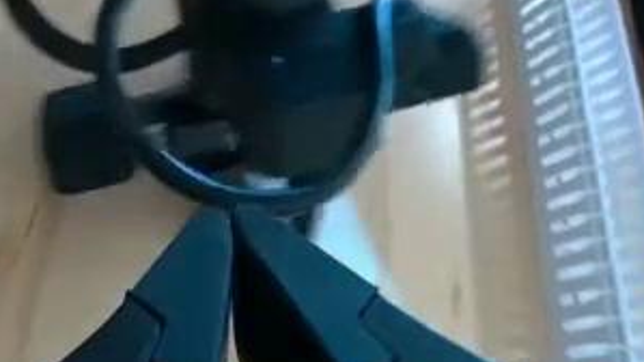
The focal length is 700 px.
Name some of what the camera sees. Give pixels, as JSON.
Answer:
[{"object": "thin dark cable", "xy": [141, 136]}]

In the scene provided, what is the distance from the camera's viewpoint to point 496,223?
43.6 centimetres

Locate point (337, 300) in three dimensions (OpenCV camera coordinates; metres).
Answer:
(0.001, 0.012, 0.076)

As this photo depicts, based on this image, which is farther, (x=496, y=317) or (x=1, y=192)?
(x=496, y=317)

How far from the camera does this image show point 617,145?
1.475ft

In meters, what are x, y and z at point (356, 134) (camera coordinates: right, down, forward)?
(0.010, -0.016, 0.238)

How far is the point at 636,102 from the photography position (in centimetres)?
47.2

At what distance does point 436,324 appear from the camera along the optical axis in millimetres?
386

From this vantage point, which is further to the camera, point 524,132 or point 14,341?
point 524,132

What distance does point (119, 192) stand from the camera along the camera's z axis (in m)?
0.306

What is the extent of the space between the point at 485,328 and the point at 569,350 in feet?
0.157

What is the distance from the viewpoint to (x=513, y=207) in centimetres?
44.8

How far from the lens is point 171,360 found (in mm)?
61

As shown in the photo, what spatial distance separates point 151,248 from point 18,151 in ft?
0.238

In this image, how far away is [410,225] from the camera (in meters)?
0.397

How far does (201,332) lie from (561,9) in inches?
17.99

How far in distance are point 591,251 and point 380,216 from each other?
0.396 feet

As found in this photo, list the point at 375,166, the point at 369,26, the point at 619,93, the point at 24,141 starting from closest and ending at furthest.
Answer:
the point at 369,26, the point at 24,141, the point at 375,166, the point at 619,93
